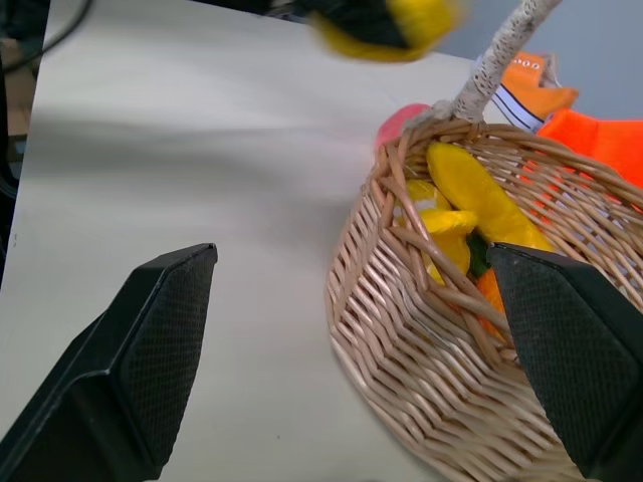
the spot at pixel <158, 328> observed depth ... 0.066 meters
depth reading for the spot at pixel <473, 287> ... 0.141 meters
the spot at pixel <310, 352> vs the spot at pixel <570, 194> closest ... the spot at pixel <310, 352>
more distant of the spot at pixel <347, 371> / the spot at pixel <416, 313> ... the spot at pixel <347, 371>
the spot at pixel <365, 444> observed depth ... 0.189 meters
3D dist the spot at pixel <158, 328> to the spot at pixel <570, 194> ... 0.284 meters
